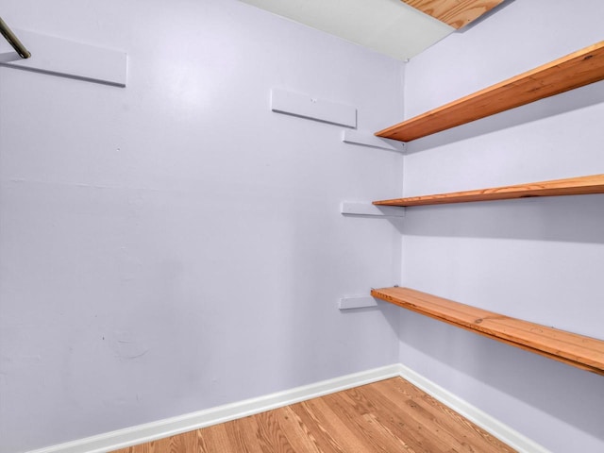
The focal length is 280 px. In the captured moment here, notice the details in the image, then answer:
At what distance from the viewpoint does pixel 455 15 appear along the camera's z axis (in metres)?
1.47

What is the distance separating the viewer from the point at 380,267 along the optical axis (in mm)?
1902

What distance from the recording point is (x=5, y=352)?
1122 mm

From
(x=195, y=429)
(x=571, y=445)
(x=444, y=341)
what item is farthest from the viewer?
(x=444, y=341)

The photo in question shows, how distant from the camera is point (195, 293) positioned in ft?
4.63

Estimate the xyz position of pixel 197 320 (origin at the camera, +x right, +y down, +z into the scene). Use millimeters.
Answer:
(-532, 479, 1415)

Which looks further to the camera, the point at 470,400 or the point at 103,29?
the point at 470,400

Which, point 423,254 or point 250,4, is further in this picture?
point 423,254

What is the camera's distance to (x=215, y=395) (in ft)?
4.77

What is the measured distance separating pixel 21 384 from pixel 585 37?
2712mm

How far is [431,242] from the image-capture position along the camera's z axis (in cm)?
176

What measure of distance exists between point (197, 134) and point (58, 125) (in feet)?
1.84

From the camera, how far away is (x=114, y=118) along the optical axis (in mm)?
1261

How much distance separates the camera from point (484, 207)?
1473 mm

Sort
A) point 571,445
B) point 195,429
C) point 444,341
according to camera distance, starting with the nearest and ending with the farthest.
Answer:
point 571,445
point 195,429
point 444,341

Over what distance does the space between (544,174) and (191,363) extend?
1893mm

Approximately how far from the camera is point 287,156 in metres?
1.61

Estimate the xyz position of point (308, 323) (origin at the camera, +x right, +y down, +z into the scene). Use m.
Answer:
(0.04, 0.58, 1.67)

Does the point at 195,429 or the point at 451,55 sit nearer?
the point at 195,429

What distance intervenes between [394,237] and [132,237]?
1577 millimetres

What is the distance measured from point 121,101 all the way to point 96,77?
0.12 metres

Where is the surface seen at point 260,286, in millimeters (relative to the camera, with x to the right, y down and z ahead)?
(-229, 335, 1551)

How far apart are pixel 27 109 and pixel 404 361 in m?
2.46
